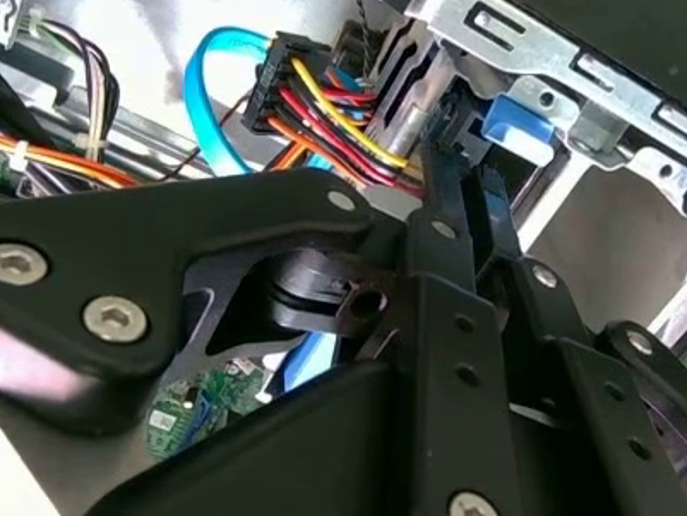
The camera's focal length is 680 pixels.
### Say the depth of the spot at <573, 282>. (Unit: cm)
Roughly 25.1 cm from the viewpoint.

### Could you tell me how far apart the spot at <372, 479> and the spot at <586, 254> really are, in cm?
Estimated: 19.7 cm.

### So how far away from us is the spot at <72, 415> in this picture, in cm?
About 7.1 cm.

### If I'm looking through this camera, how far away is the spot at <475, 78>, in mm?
The depth is 153 mm.

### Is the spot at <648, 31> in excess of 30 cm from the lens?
No

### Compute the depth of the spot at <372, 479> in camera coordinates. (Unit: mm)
Roughly 73 mm.

